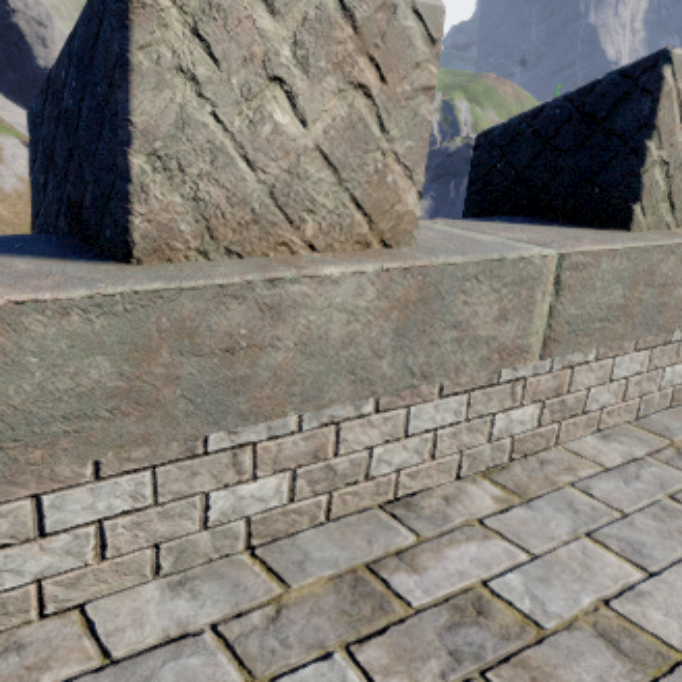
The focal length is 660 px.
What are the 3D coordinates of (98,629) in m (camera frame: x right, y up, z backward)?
(-0.76, -0.89, -2.00)

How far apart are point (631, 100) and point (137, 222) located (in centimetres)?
301

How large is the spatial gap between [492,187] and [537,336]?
176cm

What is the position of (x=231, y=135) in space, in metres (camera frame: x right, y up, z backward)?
(-0.38, 0.71, -2.23)

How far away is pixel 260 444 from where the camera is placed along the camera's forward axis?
2.37m

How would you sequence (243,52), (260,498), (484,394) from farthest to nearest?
(484,394), (260,498), (243,52)

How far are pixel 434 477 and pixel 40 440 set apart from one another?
5.94ft

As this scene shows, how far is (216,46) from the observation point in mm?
2097

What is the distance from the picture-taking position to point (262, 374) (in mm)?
2269

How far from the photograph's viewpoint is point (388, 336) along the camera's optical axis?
2.60m

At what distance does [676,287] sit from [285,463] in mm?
2613

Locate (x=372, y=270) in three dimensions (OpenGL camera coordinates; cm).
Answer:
(10, 26, -245)

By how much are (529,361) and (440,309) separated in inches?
28.9

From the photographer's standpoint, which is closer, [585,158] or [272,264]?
[272,264]

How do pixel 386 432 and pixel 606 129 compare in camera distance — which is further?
pixel 606 129

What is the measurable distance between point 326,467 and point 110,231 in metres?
1.21

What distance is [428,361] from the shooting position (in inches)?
110

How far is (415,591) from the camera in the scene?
2.39m

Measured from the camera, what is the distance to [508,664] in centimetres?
214

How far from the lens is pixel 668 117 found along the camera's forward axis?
385 cm

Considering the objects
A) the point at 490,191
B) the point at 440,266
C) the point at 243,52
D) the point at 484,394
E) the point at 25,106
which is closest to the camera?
the point at 243,52

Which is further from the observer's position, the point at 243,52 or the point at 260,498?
the point at 260,498

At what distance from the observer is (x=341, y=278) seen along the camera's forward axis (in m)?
2.36
